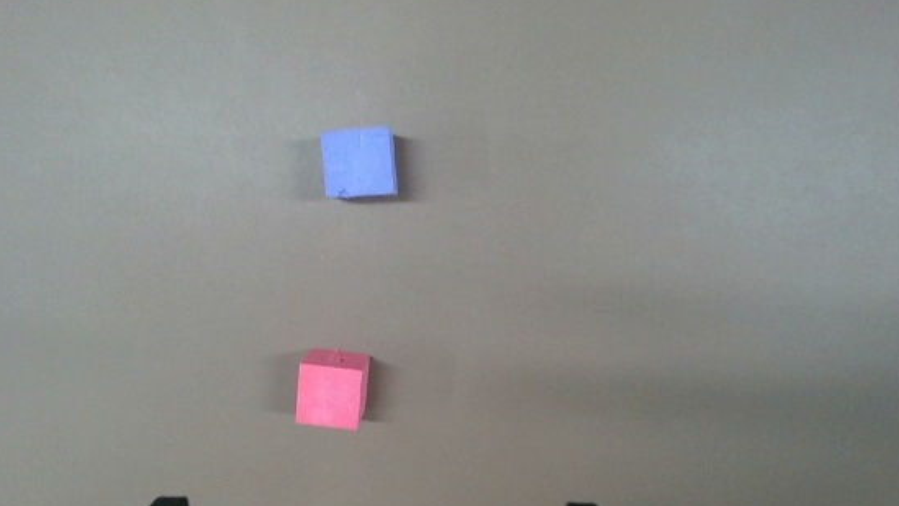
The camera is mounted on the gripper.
(1) Turn the image a quarter turn counterclockwise. Which of the purple-blue cube at (359, 164) or the pinkish-red cube at (334, 390) would then be further left?
Solution: The purple-blue cube
(2) If y grows downward from the top of the photo, does the pinkish-red cube at (334, 390) have a smaller y than the purple-blue cube at (359, 164)?
Solution: No
